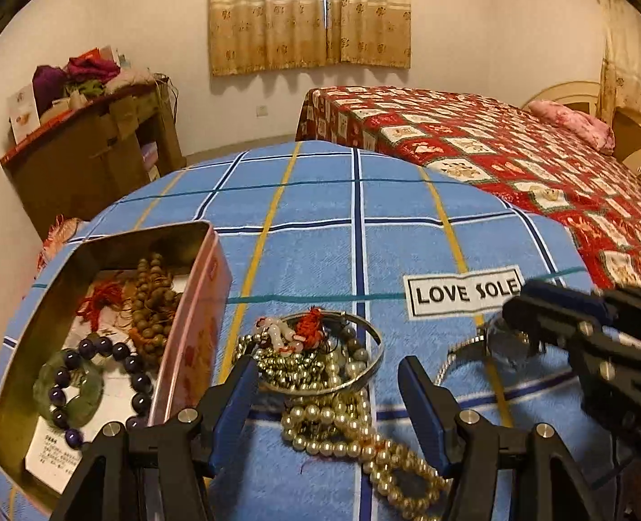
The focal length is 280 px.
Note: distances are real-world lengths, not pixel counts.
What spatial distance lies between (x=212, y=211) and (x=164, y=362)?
19.4cm

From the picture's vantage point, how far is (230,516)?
80 mm

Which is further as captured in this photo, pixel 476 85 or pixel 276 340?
pixel 476 85

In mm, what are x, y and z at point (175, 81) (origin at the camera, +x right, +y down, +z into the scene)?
(-1032, -1317, 1493)

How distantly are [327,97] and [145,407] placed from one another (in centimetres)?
101.7

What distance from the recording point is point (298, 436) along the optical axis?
107 mm

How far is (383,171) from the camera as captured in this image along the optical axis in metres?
0.300

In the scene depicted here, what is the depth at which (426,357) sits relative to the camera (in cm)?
14.2

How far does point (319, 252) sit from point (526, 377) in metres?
0.167

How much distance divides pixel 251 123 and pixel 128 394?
7.117 feet

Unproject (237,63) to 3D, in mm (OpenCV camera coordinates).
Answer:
(-573, -1386, 1514)

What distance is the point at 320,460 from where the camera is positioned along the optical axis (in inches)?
4.05

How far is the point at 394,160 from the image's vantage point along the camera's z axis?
328mm

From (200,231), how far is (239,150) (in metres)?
2.106

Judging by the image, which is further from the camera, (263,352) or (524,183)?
(524,183)

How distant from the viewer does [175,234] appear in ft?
0.589

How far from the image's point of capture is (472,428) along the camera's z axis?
61 millimetres

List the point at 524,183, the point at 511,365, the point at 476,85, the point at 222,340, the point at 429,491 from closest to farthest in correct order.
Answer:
1. the point at 429,491
2. the point at 511,365
3. the point at 222,340
4. the point at 524,183
5. the point at 476,85

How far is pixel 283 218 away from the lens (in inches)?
9.57

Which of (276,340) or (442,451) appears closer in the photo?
(442,451)

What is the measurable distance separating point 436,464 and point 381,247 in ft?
0.541

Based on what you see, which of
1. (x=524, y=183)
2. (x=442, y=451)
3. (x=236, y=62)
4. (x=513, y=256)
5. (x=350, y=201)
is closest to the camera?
(x=442, y=451)

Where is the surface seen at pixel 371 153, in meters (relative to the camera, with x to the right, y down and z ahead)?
(0.066, -0.141, 0.342)
